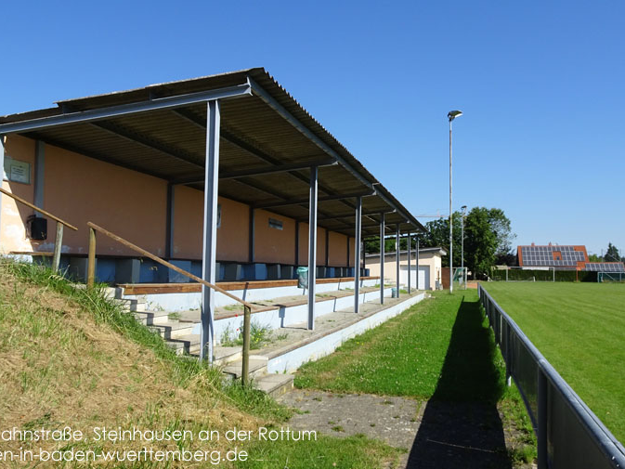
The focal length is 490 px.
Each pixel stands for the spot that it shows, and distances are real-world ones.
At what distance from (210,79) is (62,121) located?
8.66 ft

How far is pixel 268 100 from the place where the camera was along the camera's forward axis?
21.7 feet

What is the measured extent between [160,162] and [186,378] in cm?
653

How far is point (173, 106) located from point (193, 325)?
2990 mm

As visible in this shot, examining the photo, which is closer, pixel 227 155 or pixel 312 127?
pixel 312 127

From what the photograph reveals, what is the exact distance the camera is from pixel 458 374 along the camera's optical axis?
730 cm

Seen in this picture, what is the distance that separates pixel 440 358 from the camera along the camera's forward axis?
8575 mm

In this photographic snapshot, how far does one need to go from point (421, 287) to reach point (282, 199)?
24203mm

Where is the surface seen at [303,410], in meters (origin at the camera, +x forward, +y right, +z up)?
(5.55, -0.11, -2.00)

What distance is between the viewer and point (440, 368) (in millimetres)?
7733

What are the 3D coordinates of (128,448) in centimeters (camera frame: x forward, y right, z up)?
(351, -132, -153)

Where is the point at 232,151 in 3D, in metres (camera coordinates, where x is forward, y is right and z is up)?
(9.66, -1.58, 1.64)

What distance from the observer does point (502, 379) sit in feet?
22.7

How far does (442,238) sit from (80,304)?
231ft

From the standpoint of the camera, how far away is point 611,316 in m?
15.5

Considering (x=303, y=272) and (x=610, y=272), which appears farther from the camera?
(x=610, y=272)

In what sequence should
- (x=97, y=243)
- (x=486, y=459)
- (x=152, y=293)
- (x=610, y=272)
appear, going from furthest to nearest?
(x=610, y=272), (x=97, y=243), (x=152, y=293), (x=486, y=459)

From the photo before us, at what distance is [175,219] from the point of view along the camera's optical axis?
1197 centimetres

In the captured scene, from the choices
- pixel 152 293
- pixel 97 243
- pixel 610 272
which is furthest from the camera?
pixel 610 272

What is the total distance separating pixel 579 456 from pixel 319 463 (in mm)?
2184

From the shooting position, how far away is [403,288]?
29.5 m

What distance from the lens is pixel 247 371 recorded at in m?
5.53
